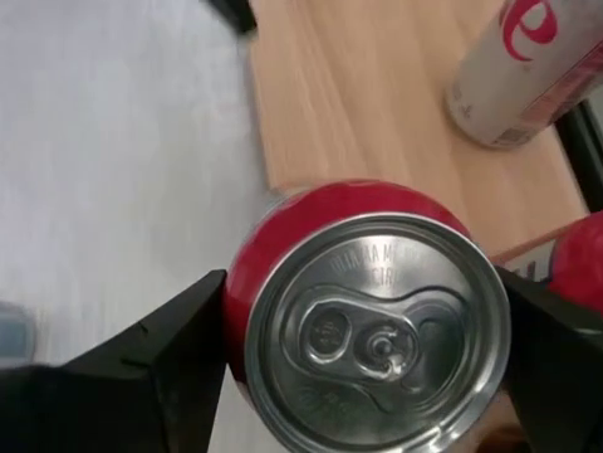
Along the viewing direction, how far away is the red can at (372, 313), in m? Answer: 0.083 metres
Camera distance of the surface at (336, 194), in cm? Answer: 9.0 centimetres
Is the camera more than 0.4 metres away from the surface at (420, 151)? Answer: No
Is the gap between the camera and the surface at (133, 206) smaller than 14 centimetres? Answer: No
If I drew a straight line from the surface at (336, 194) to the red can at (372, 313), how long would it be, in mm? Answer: 27 millimetres
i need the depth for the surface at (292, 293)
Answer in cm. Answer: 8.2 centimetres
